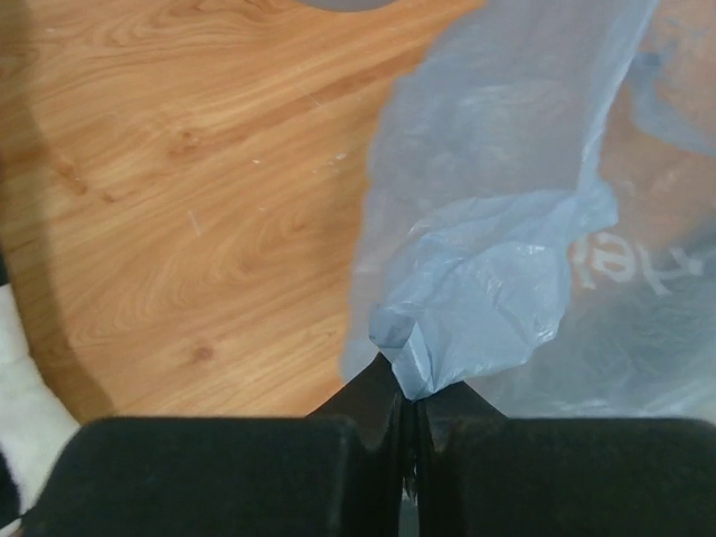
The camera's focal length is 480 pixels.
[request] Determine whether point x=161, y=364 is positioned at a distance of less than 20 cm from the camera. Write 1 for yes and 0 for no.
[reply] 0
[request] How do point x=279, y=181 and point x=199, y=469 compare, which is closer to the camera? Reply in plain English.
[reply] That would be point x=199, y=469.
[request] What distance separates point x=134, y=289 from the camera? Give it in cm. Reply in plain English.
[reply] Depth: 39.6 cm.
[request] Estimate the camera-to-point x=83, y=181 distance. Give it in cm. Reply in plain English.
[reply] Depth: 39.8 cm.
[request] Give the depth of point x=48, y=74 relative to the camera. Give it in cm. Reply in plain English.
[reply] About 40.2 cm from the camera.
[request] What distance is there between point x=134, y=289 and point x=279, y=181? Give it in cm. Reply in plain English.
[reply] Best guess: 14.1 cm.
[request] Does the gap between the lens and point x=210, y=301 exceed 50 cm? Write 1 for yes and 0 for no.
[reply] 0
